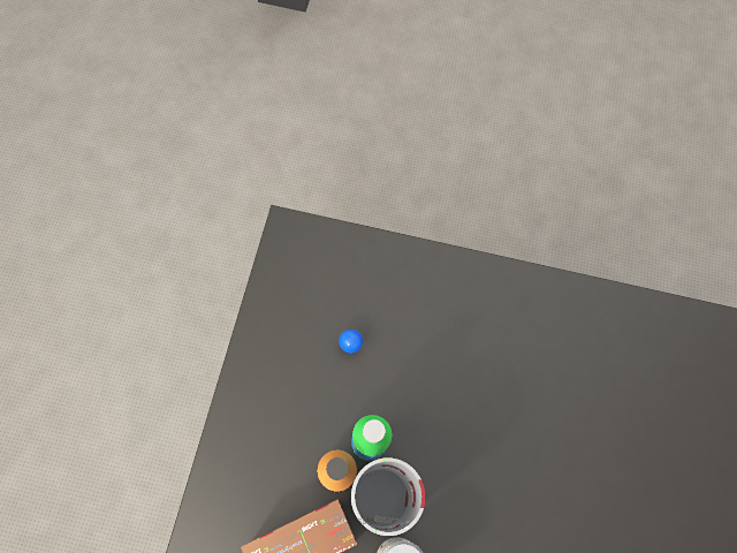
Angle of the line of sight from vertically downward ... 19 deg
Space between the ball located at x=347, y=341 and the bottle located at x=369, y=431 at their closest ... 11.9 cm
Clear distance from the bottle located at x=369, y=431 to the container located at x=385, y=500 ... 0.9 cm
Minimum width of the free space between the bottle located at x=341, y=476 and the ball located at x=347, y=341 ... 16.6 cm
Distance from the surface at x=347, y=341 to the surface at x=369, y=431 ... 21.7 cm
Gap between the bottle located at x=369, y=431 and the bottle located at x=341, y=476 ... 1.3 cm
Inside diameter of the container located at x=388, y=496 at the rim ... 9.0 cm
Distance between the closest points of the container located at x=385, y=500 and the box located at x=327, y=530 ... 1.4 cm
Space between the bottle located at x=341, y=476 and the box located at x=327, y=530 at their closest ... 1.1 cm
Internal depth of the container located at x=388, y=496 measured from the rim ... 16.7 cm
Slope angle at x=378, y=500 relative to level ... 0 deg
